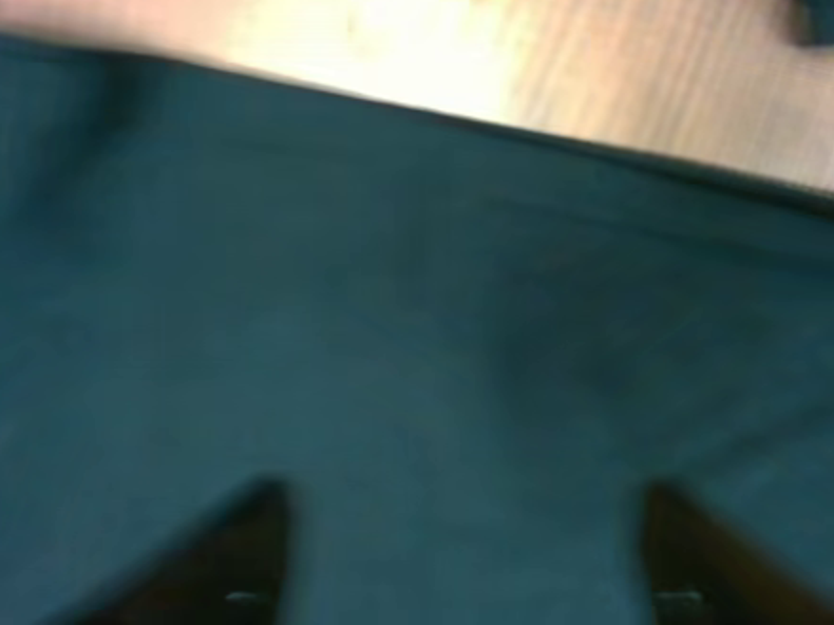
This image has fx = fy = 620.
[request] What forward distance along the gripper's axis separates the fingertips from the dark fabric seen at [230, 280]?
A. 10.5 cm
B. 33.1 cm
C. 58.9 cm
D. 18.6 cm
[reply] A.
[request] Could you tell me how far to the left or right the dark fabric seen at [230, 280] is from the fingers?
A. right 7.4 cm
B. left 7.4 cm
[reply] B.
